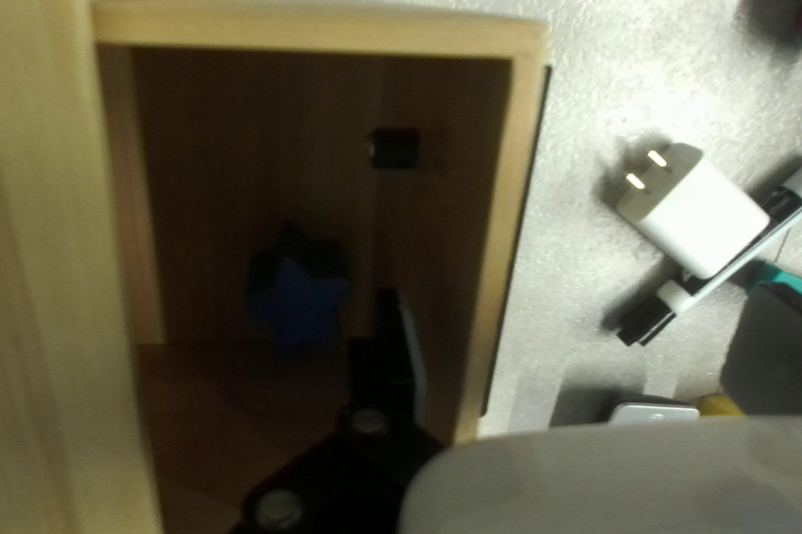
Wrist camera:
1. If this photo were printed on thin paper and viewed from the front, which side would the white charger at x=685, y=205 be on, left or right?
(A) left
(B) right
B
2. Stitching this image onto the right end of a panorama, would the white charger at x=685, y=205 sit nearer the stitch line than the far edge?
(A) yes
(B) no
B
